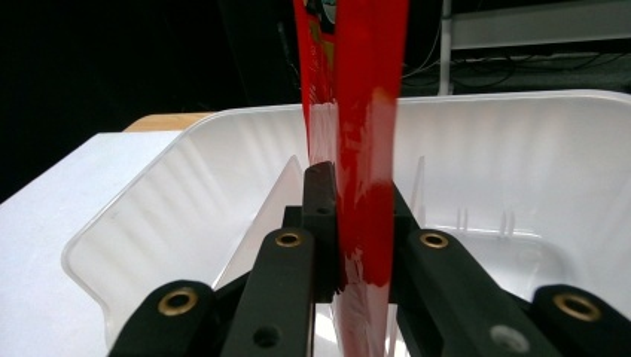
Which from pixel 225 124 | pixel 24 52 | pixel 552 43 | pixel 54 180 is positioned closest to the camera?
pixel 225 124

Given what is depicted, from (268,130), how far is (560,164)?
0.164 m

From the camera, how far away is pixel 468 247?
196 mm

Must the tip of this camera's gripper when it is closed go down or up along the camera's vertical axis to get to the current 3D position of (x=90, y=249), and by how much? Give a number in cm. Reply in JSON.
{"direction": "down", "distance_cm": 2.5}

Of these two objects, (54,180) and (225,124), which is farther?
(54,180)

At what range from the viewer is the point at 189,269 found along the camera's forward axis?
0.201 metres

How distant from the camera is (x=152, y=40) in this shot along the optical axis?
1.186 m

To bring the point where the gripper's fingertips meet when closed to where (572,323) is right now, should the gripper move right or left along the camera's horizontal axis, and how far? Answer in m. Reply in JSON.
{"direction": "right", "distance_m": 0.035}

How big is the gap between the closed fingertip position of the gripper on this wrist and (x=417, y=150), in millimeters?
91

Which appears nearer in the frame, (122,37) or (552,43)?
(122,37)

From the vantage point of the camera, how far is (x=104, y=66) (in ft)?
3.672

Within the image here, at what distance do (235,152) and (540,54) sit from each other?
6.347 ft

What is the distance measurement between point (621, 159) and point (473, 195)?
0.220 feet

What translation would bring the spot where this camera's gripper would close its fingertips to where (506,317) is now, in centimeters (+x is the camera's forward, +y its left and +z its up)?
(-6.1, -2.2, -1.4)

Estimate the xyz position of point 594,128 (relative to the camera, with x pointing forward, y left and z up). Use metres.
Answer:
(0.143, -0.125, 0.023)

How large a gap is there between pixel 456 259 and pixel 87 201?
390 mm

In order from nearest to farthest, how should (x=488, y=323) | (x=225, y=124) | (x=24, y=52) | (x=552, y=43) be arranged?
(x=488, y=323) → (x=225, y=124) → (x=24, y=52) → (x=552, y=43)

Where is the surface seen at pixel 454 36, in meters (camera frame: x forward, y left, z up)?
(1.374, -0.601, 0.613)

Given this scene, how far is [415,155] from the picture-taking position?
0.611 ft

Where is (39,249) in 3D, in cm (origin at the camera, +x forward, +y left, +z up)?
(30.0, 25.8, -6.5)

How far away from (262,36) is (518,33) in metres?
1.060

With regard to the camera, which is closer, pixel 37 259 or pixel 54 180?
pixel 37 259

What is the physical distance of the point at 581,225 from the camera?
169mm

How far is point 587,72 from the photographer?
151.4 centimetres

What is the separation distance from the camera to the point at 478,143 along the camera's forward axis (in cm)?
17.1

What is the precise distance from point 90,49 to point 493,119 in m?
1.311

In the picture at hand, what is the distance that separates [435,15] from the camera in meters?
1.509
